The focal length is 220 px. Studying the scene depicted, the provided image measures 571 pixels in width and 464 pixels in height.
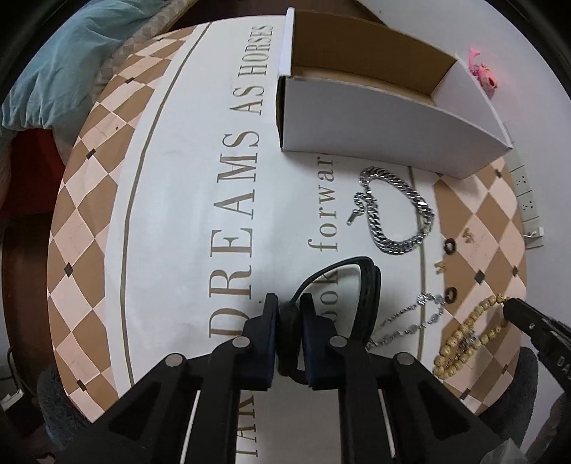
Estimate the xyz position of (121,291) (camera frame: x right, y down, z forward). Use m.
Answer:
(-0.125, 0.037, 0.128)

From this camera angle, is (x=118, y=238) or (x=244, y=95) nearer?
(x=118, y=238)

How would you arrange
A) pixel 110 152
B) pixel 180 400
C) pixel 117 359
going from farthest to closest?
pixel 110 152 > pixel 117 359 > pixel 180 400

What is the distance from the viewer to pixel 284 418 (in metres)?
0.118

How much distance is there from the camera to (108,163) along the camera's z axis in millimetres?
145

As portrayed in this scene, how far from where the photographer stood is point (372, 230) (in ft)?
0.472

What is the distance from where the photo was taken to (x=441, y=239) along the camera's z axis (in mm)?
146

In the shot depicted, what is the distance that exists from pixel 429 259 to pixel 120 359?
10.09 inches

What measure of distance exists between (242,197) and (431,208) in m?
0.149

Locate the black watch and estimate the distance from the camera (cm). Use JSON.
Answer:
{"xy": [364, 290], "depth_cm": 11.4}

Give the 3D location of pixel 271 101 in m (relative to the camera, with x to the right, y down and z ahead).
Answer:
(-0.014, -0.122, 0.161)

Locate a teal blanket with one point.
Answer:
(71, 64)

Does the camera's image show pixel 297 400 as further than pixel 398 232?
No

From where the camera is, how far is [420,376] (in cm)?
5.2

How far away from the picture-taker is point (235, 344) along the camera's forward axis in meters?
0.072

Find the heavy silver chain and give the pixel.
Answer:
[396,211]

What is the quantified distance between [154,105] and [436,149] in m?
0.255

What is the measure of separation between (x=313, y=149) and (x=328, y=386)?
0.146 metres

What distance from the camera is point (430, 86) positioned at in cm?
16.0

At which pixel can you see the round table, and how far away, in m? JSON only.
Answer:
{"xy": [171, 186], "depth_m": 0.144}

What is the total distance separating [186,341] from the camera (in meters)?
0.125

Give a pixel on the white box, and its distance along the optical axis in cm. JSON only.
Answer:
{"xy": [385, 129], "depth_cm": 11.5}

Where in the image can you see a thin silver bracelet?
(410, 321)
